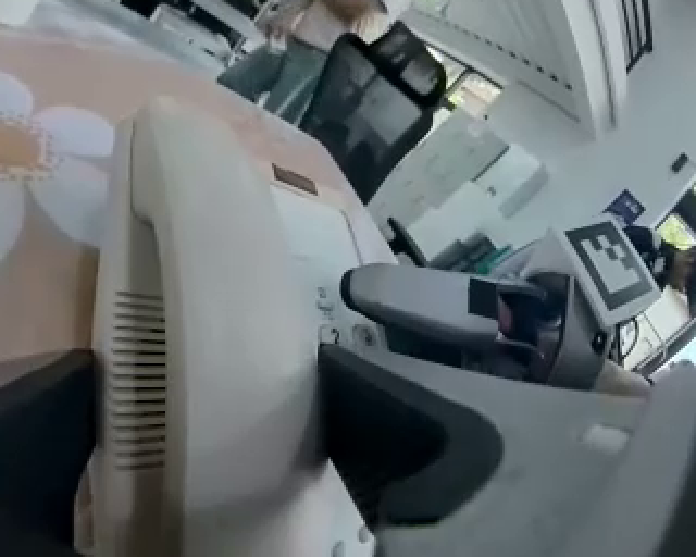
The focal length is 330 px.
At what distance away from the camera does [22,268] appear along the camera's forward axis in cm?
9.6

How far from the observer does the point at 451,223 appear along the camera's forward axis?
3567mm

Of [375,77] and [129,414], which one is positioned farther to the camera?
[375,77]

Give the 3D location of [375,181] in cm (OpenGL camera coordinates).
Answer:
(11.4, 35.6, -125.6)

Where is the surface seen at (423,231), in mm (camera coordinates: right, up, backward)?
(814, 478, -3729)

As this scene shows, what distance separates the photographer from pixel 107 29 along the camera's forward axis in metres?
0.255

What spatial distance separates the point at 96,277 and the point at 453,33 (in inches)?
220.16

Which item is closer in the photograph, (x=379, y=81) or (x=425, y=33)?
(x=379, y=81)

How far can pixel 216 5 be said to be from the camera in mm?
1204

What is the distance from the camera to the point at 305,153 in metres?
0.499

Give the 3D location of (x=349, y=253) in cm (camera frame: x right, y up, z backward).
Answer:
(0.1, 1.5, -21.1)

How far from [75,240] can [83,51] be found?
0.251 meters

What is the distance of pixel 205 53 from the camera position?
173.2cm

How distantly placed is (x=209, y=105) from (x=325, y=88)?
2.335ft

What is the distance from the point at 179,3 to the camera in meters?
1.483

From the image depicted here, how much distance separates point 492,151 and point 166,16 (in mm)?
3325

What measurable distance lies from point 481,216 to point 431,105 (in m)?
2.495

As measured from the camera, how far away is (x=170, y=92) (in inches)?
11.39

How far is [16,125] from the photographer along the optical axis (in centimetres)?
11.1

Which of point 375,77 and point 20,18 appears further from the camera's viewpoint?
point 375,77

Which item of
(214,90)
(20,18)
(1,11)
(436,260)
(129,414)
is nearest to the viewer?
(129,414)

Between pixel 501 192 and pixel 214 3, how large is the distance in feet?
10.184

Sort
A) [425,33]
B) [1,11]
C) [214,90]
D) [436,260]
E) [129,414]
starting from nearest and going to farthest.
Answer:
[129,414] < [1,11] < [214,90] < [436,260] < [425,33]
